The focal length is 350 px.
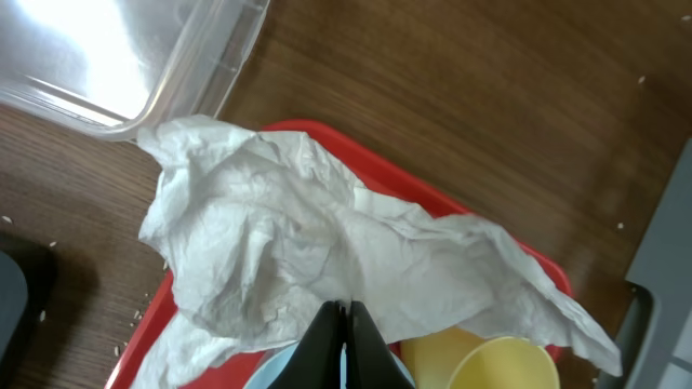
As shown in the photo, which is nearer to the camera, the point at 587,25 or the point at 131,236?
the point at 131,236

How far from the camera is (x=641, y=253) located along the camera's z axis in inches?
12.49

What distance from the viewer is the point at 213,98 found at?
0.234 metres

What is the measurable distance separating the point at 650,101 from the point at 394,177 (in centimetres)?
26.6

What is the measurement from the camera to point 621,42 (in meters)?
0.312

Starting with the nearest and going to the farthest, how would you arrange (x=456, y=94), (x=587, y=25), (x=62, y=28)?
(x=62, y=28), (x=456, y=94), (x=587, y=25)

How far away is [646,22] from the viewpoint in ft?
1.043

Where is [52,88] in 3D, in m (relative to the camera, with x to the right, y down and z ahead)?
(-0.180, -0.066, 0.212)

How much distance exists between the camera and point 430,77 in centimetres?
27.3

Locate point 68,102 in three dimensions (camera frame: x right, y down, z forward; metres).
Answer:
(-0.172, -0.058, 0.215)

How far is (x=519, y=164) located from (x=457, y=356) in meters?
0.172

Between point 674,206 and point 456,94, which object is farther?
point 674,206

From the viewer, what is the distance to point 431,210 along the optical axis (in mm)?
269

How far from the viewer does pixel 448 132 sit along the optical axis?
0.277 metres

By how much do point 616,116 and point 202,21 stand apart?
1.143 ft

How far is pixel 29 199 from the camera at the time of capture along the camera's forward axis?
215 mm

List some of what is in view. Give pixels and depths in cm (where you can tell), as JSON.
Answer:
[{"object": "yellow cup", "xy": [508, 366], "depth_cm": 20.5}, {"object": "clear tub", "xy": [129, 54]}, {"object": "crumpled white paper wrapper", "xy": [292, 226]}]

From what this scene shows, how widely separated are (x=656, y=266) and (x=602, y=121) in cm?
13.4
